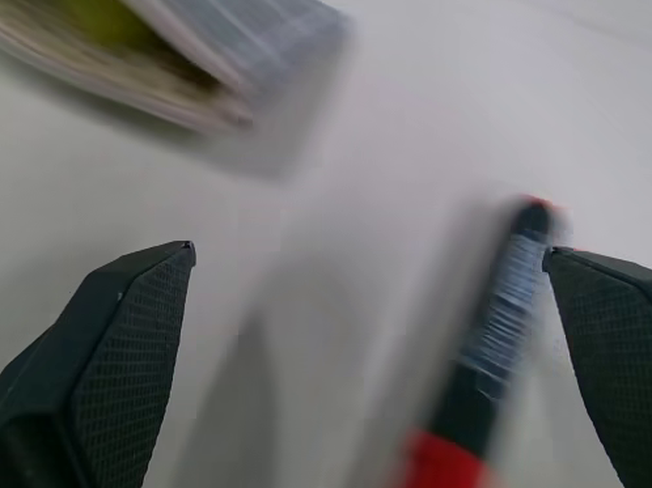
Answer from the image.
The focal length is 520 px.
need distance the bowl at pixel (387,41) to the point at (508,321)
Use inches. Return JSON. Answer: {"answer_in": null}
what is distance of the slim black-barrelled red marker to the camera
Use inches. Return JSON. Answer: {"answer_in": 4.6}
